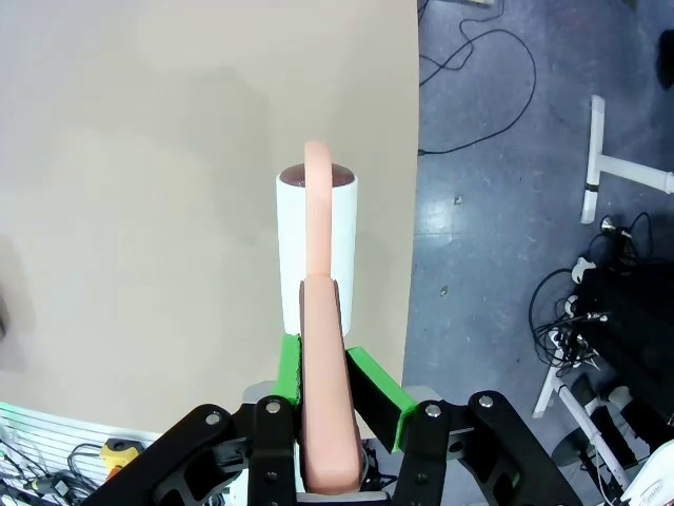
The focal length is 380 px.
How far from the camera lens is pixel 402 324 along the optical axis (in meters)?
0.38

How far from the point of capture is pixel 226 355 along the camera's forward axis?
384mm

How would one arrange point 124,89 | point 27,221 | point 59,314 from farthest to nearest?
point 59,314 > point 27,221 > point 124,89

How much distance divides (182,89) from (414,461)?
32.6cm

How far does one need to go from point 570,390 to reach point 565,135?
1283mm

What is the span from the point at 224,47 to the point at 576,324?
1.69m

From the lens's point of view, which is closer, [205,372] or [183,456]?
[183,456]

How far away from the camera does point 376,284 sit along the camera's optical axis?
0.37 m

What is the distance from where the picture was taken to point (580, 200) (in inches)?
52.55

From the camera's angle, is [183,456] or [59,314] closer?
[183,456]

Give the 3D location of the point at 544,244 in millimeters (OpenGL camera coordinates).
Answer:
(831, 60, -1389)

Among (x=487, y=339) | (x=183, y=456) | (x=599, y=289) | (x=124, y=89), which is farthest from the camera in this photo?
(x=487, y=339)

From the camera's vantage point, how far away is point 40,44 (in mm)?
256

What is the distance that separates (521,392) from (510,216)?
35.83 inches

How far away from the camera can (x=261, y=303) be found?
36.5cm

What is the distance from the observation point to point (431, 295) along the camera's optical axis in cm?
143.3

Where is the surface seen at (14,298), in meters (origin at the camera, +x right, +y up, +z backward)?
(-0.401, -0.049, -0.349)

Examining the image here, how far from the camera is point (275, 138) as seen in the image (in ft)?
1.03

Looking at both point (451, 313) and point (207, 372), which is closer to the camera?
point (207, 372)

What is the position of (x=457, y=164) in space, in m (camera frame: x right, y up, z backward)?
(0.415, 0.328, -1.268)

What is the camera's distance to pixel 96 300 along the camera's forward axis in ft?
1.16

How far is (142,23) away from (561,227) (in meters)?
1.55

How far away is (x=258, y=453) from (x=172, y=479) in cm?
2.4
